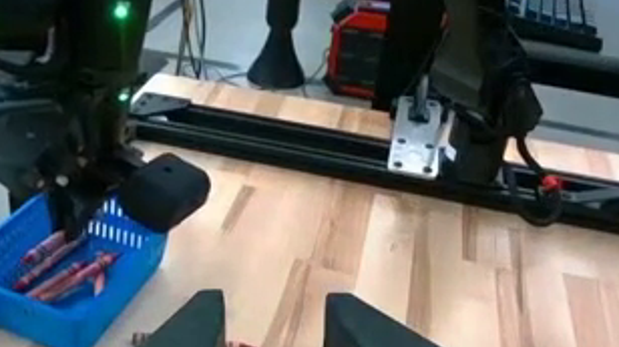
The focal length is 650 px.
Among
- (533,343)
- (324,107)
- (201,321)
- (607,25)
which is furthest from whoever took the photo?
(607,25)

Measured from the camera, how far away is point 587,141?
2778mm

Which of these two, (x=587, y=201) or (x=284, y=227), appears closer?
(x=284, y=227)

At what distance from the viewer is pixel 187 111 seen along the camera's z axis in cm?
75.1

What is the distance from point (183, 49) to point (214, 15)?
2.48 metres

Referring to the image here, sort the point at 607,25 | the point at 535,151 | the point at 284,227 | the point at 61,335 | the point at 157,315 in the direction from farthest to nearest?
1. the point at 607,25
2. the point at 535,151
3. the point at 284,227
4. the point at 157,315
5. the point at 61,335

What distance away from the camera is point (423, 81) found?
83.4cm

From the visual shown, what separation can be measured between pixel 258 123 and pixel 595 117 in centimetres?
256.1

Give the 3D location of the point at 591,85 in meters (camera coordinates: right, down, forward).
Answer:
(0.375, -0.118, 0.943)

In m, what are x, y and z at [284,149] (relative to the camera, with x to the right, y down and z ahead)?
(-0.029, -0.025, 0.707)

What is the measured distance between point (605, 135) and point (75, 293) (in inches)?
107.06

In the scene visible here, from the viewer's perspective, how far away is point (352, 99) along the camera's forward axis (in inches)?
111.37

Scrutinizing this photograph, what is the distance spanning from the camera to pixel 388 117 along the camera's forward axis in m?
0.83

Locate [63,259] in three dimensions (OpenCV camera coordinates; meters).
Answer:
(-0.207, 0.072, 0.523)

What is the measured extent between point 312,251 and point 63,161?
275mm

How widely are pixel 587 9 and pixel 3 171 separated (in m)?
0.91

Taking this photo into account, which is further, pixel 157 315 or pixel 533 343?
pixel 533 343

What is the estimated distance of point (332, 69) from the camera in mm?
2767

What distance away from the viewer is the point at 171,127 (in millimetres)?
715

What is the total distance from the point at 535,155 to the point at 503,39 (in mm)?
231

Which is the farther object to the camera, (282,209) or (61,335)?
(282,209)

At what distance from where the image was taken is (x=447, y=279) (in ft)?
1.90

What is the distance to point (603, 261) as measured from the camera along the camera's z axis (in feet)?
2.08
